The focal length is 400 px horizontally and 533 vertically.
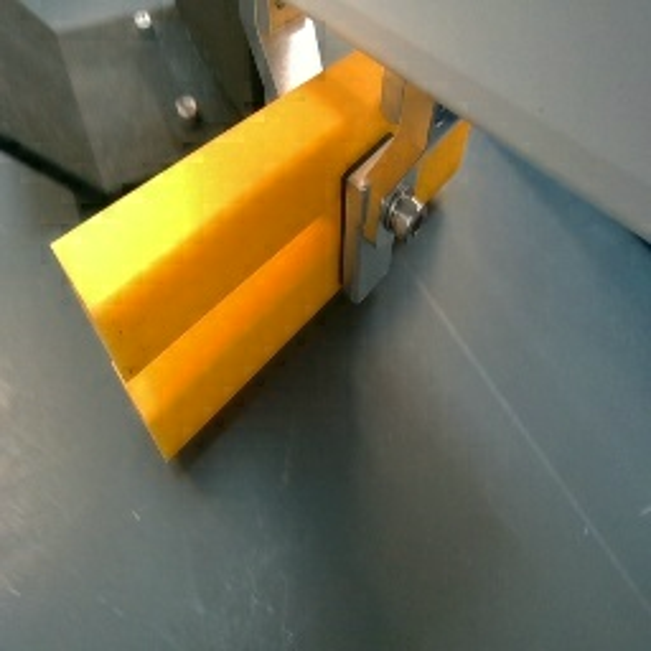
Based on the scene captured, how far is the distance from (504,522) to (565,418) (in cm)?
4.0

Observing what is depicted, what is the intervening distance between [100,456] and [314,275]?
0.079 meters

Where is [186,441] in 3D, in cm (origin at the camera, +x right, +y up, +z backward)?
(-4.0, -2.6, -12.0)

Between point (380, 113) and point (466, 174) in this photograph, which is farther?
point (466, 174)

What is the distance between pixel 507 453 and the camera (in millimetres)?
129

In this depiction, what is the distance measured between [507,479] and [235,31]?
16.9 cm

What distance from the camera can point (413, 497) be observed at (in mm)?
122

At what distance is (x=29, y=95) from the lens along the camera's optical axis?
163 mm

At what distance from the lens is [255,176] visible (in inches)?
3.62

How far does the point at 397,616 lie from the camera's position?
0.107 m

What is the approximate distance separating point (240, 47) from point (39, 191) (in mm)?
101

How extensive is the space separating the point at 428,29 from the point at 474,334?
10.4cm

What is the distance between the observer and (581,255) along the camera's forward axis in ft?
0.566

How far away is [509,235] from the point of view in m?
0.176

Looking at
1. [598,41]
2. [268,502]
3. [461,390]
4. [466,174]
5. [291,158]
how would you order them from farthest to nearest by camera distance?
[466,174], [461,390], [268,502], [291,158], [598,41]

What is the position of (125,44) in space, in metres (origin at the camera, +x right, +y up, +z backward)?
(-0.108, 0.119, -0.222)

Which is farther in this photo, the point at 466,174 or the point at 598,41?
the point at 466,174

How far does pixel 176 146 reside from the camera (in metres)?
0.183

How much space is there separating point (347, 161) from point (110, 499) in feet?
0.332

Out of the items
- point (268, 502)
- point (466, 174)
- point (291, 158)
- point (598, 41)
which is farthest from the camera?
point (466, 174)

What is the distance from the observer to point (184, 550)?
11.2 centimetres

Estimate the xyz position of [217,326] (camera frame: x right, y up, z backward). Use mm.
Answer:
(-27, 0, -106)
